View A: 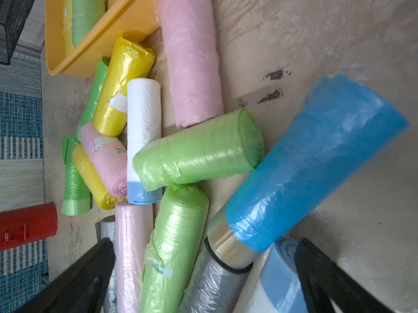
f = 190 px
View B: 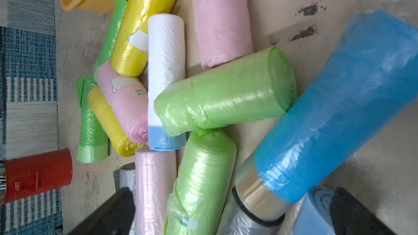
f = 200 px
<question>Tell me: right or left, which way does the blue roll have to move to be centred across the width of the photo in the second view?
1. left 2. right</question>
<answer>1. left</answer>
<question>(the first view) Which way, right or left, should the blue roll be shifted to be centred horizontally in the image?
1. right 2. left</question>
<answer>2. left</answer>
